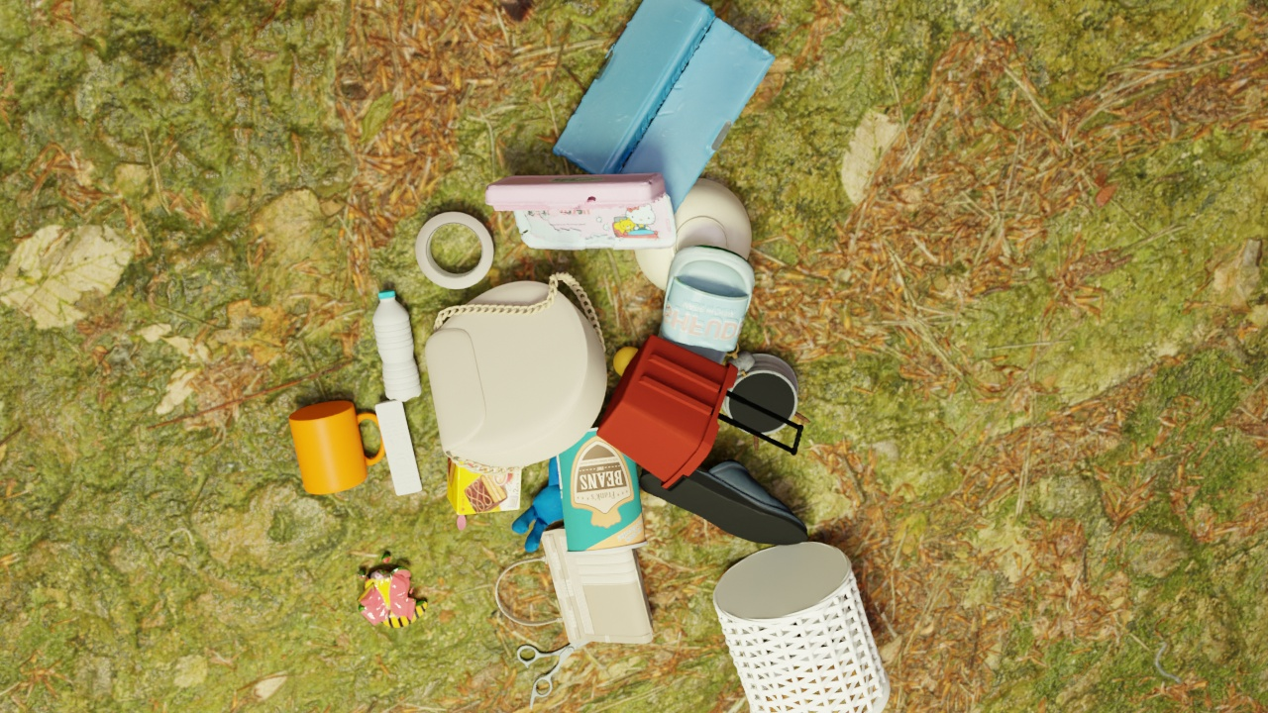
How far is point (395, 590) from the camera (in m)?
1.186
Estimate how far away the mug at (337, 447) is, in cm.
114.0
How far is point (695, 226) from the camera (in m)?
1.073
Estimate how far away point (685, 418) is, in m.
0.993
